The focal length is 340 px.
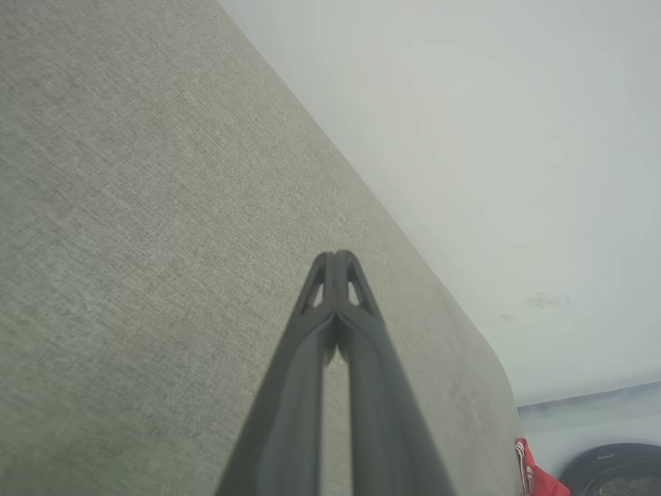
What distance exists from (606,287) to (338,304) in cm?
95.5

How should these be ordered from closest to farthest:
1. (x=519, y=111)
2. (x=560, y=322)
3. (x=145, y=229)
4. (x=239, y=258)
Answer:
(x=145, y=229), (x=239, y=258), (x=519, y=111), (x=560, y=322)

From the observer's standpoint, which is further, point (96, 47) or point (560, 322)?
point (560, 322)

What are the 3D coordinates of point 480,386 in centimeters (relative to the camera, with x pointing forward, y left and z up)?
(47.7, -21.5, -19.9)

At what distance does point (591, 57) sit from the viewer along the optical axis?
0.478 metres

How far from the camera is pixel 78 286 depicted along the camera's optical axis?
0.147 metres

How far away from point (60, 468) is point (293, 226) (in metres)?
0.191

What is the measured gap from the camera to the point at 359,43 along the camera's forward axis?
1.694 ft

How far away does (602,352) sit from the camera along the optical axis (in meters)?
0.918

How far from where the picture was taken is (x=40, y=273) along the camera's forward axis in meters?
0.139

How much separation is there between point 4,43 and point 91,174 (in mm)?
74

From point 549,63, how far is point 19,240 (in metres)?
0.654

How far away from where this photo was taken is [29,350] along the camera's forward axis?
0.423 ft

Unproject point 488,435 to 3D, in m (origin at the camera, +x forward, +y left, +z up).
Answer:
(0.432, -0.206, -0.245)

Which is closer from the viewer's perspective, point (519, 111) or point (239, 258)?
point (239, 258)

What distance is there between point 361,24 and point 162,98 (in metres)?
0.402

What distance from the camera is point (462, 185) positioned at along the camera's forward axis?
649mm

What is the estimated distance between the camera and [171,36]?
0.255 meters

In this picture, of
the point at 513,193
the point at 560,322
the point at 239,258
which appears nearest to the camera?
the point at 239,258

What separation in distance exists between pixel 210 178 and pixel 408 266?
0.964 ft

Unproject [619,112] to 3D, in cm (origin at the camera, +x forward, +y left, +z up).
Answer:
(52.1, -48.9, 22.9)

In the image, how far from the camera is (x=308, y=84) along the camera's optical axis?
56.9 cm
